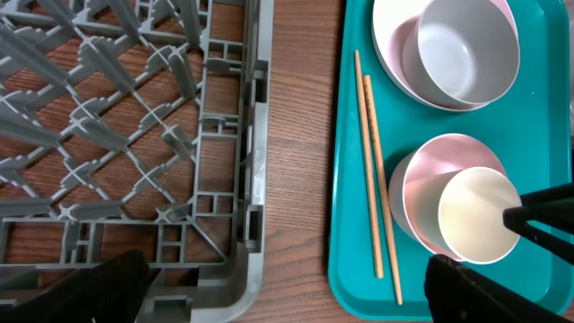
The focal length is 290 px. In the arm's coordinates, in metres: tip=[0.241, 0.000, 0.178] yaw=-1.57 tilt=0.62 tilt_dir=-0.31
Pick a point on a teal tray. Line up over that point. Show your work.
Teal tray: pixel (521, 125)
Going straight down, the gripper lands at: (254, 234)
Gap right in the image ≈ 0.339 m
Gap up in the image ≈ 0.117 m
Image right, in the arm's axes = (cos(yaw), sin(yaw)) = (cos(-1.57), sin(-1.57)) = (0.001, -1.000)
Image up, in the arm's axes = (-sin(yaw), cos(yaw)) = (1.000, 0.001)
Move = gap right · image right + gap up · image up = 0.339 · (0.001, -1.000) + 0.117 · (1.000, 0.001) = (0.117, -0.339) m
Target = tip + move = (0.241, 0.000) + (0.117, -0.339) = (0.358, -0.339) m
Distance to move = √(0.117² + (-0.339)²) = 0.359 m
Lined up already (within 0.02 m)? 0.359 ≥ 0.02, so no
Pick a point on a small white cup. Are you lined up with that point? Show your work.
Small white cup: pixel (461, 50)
Going straight down, the gripper lands at: (254, 234)
Gap right in the image ≈ 0.249 m
Gap up in the image ≈ 0.200 m
Image right, in the arm's axes = (cos(yaw), sin(yaw)) = (cos(-1.57), sin(-1.57)) = (0.001, -1.000)
Image up, in the arm's axes = (-sin(yaw), cos(yaw)) = (1.000, 0.001)
Move = gap right · image right + gap up · image up = 0.249 · (0.001, -1.000) + 0.200 · (1.000, 0.001) = (0.200, -0.249) m
Target = tip + move = (0.241, 0.000) + (0.200, -0.249) = (0.441, -0.249) m
Distance to move = √(0.200² + (-0.249)²) = 0.319 m
Lined up (within 0.02 m)? 0.319 ≥ 0.02, so no
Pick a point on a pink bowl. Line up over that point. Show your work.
Pink bowl: pixel (453, 152)
Going straight down, the gripper lands at: (254, 234)
Gap right in the image ≈ 0.206 m
Gap up in the image ≈ 0.072 m
Image right, in the arm's axes = (cos(yaw), sin(yaw)) = (cos(-1.57), sin(-1.57)) = (0.001, -1.000)
Image up, in the arm's axes = (-sin(yaw), cos(yaw)) = (1.000, 0.001)
Move = gap right · image right + gap up · image up = 0.206 · (0.001, -1.000) + 0.072 · (1.000, 0.001) = (0.072, -0.206) m
Target = tip + move = (0.241, 0.000) + (0.072, -0.206) = (0.313, -0.206) m
Distance to move = √(0.072² + (-0.206)²) = 0.218 m
Lined up already (within 0.02 m)? 0.218 ≥ 0.02, so no
